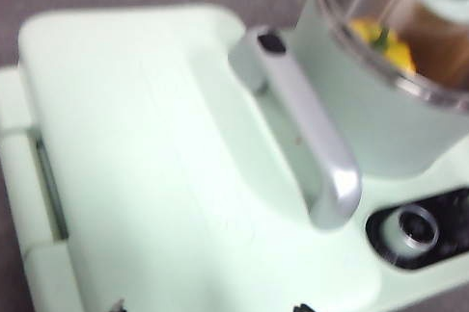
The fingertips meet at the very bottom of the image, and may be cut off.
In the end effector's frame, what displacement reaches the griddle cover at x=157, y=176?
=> left by 3.1cm, up by 0.4cm, forward by 13.0cm
